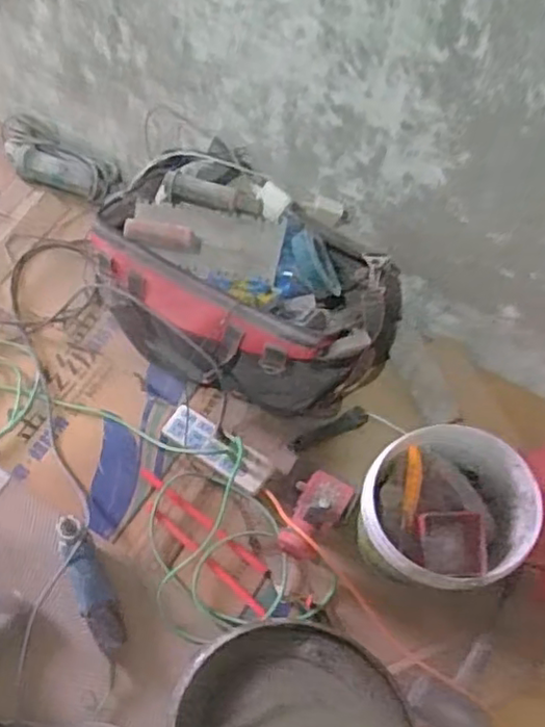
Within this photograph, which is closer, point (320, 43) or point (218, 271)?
point (320, 43)

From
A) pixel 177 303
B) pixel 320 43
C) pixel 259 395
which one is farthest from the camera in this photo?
pixel 259 395

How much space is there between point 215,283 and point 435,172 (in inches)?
14.69

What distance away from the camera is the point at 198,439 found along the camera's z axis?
1264mm

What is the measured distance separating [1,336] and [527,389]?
1037 millimetres

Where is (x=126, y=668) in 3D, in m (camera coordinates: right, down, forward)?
(-0.255, 0.533, 1.053)

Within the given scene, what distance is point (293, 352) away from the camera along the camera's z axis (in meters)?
1.134

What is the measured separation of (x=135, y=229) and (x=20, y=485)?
0.520 metres

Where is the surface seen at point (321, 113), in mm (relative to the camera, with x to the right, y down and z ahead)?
(55, -372, 1151)

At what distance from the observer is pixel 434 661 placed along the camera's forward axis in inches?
43.12

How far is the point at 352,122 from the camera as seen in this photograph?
1132 mm

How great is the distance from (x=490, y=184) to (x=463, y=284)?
0.204m

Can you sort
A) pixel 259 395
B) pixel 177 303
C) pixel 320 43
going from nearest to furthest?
1. pixel 320 43
2. pixel 177 303
3. pixel 259 395

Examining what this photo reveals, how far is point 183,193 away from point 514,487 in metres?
0.714

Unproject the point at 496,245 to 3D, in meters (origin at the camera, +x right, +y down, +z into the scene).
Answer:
(0.328, -0.164, 1.178)

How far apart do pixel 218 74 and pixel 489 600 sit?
970mm

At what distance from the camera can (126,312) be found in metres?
1.270

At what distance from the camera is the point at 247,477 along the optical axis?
1.240 meters

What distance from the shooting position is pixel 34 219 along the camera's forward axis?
147.6 centimetres

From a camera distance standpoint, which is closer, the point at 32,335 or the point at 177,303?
the point at 177,303

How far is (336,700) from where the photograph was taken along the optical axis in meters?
0.780

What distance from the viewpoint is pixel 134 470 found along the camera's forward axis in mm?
1263
